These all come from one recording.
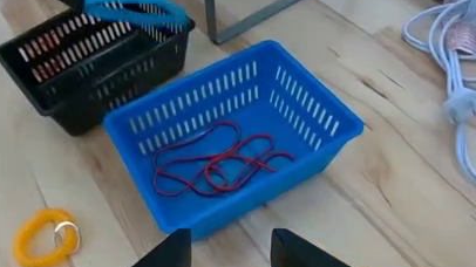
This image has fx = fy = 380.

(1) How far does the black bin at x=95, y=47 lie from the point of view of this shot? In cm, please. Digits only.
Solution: 40.0
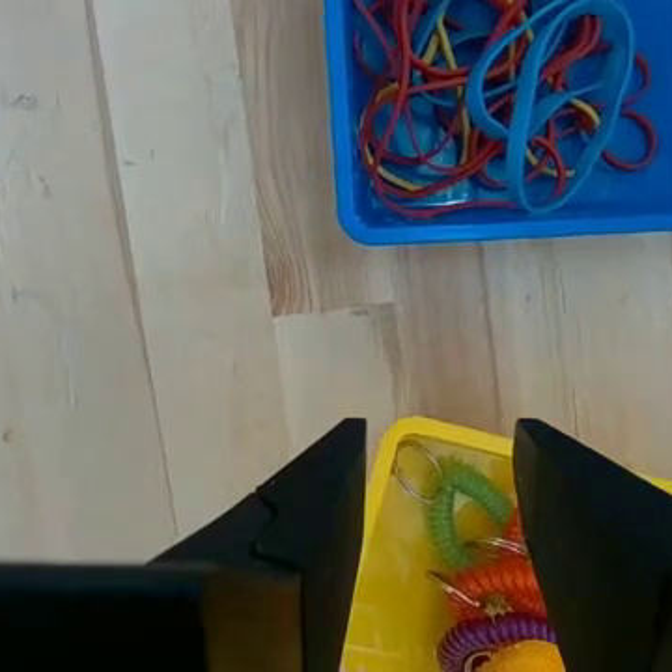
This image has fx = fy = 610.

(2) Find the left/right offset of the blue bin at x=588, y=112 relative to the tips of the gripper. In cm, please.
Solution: right by 6.1
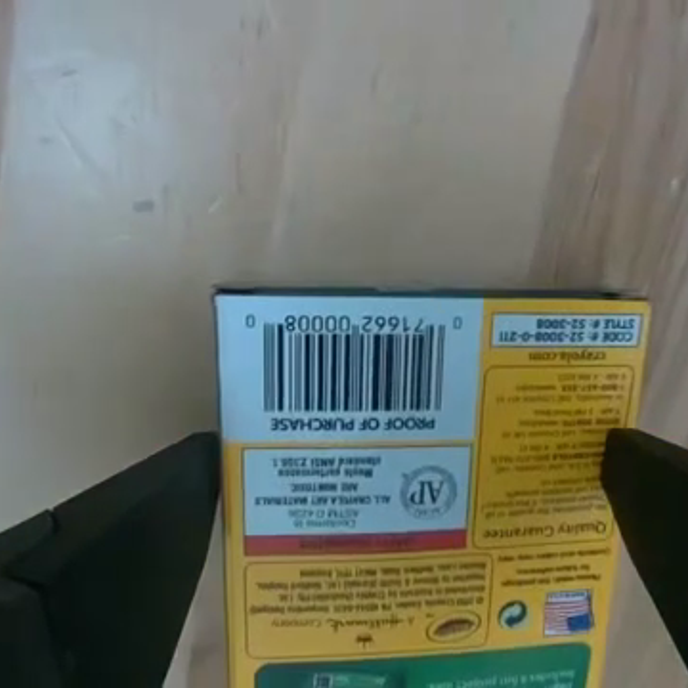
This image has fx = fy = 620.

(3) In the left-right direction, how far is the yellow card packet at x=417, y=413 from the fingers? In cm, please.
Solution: left by 0.2
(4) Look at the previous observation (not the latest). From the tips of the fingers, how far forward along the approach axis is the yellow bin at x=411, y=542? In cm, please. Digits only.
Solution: 8.9
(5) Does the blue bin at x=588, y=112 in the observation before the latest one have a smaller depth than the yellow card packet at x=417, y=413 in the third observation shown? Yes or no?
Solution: No.
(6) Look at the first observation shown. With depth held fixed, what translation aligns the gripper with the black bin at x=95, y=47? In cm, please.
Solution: left by 11.6, up by 4.5
